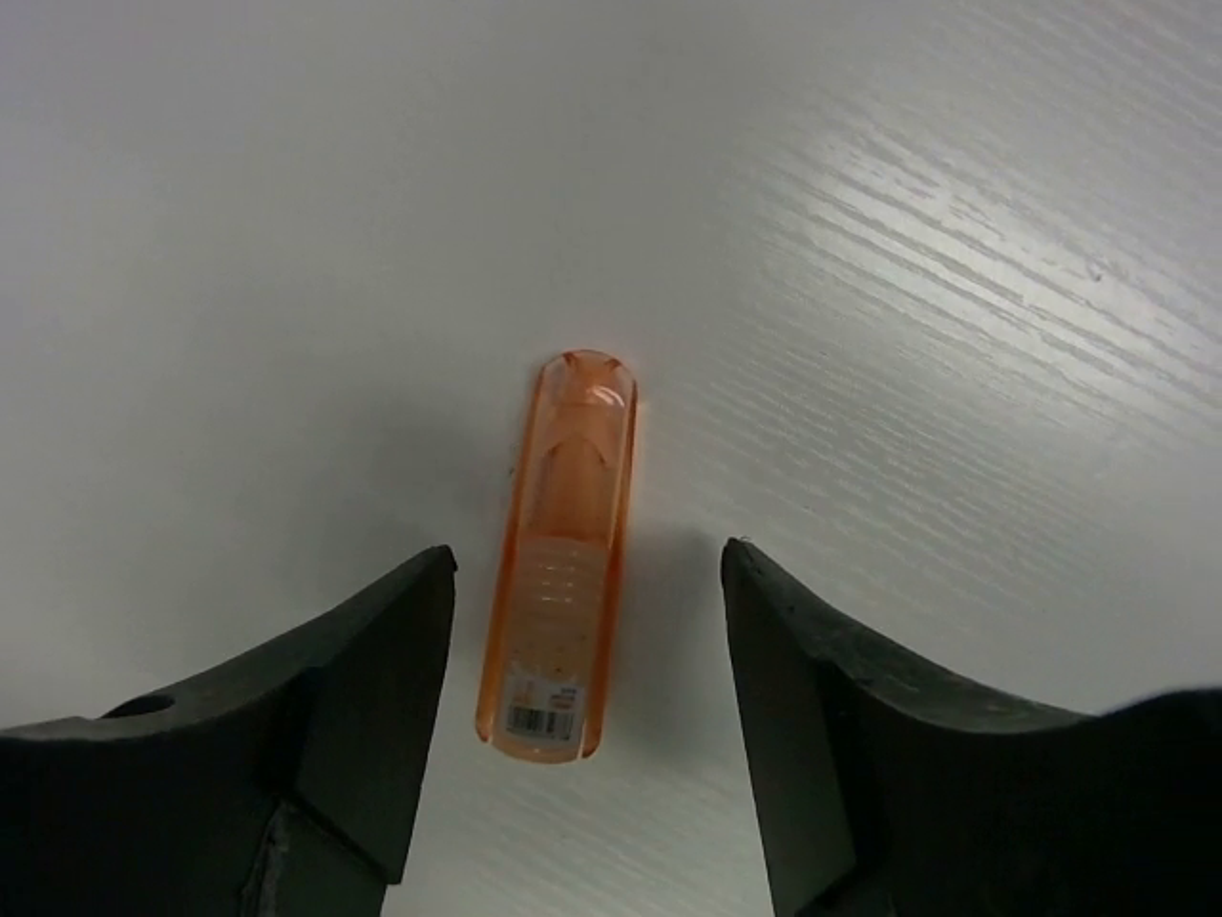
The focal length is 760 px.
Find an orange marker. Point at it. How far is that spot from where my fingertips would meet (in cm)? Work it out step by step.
Where the fingertips would meet: pixel (588, 561), depth ≈ 14.9 cm
Orange marker: pixel (566, 547), depth ≈ 15.1 cm
Ahead = object depth − fingertip depth = 15.1 − 14.9 = 0.2 cm
Right of the fingertips ≈ -0.5 cm
Down from the fingertips ≈ -0.3 cm
Distance = √(ahead² + right² + down²) = √(0.2² + (-0.5)² + (-0.3)²) = 0.6 cm
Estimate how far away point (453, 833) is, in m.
0.177
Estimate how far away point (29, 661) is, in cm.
17.6
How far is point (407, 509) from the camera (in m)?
0.167
